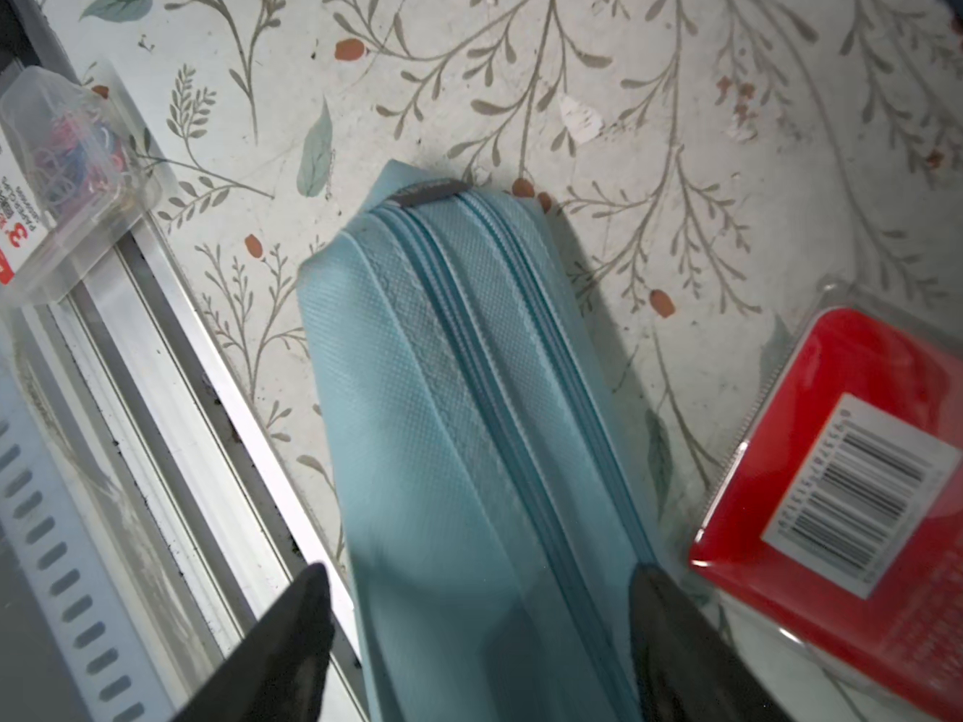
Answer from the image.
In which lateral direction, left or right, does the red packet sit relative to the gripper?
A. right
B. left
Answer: A.
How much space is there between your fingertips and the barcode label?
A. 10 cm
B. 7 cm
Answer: A.
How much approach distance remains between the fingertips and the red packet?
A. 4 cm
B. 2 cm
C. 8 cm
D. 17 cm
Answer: B.
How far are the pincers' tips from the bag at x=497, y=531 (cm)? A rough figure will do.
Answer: 1 cm
